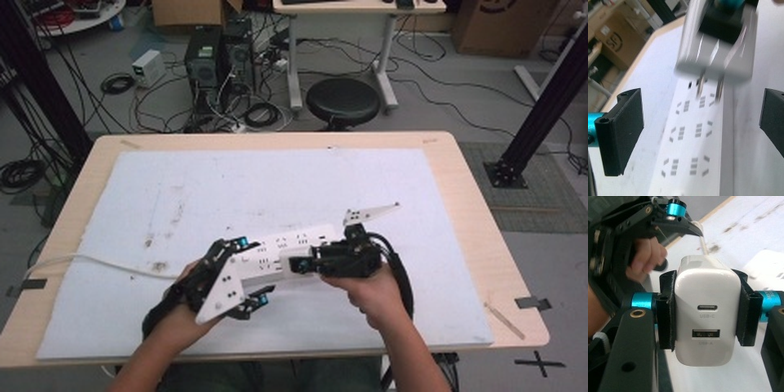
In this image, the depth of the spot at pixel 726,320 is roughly 9.4 centimetres.
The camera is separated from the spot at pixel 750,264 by 23.6 centimetres.
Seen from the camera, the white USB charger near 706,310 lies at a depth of 9.2 centimetres.
